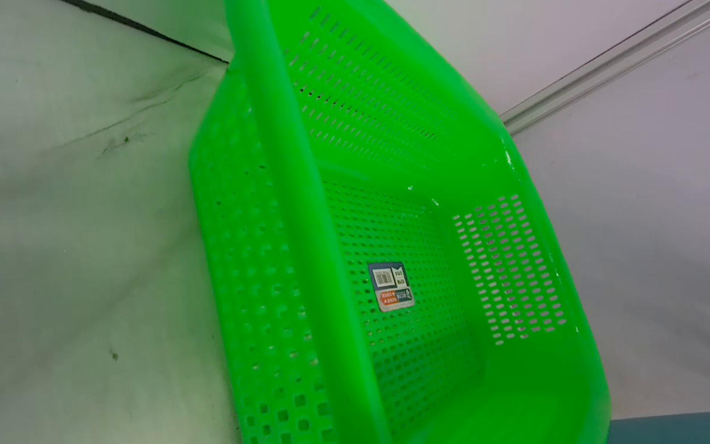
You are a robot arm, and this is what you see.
the point at (229,294) camera depth ... 18.0 cm
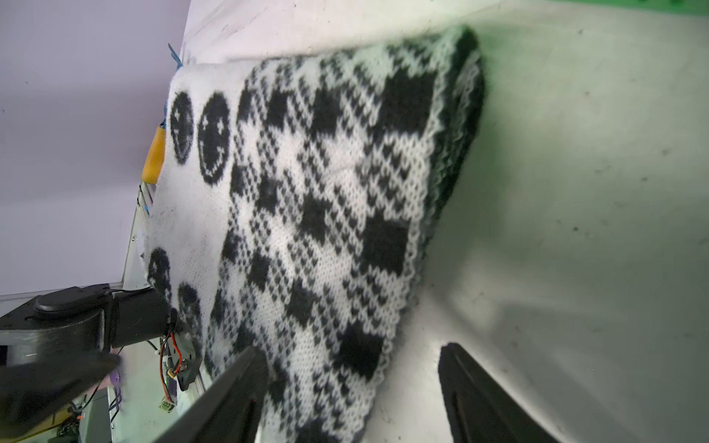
the point at (314,189) camera depth ... 13.2 cm
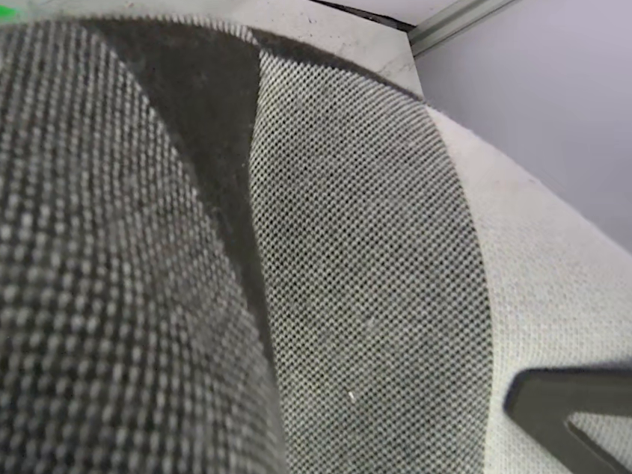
the point at (306,312) camera depth ... 14.1 cm
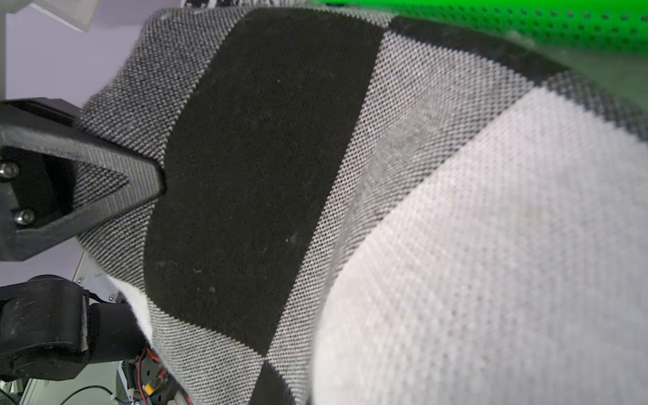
the point at (298,181) camera depth ... 15.9 cm
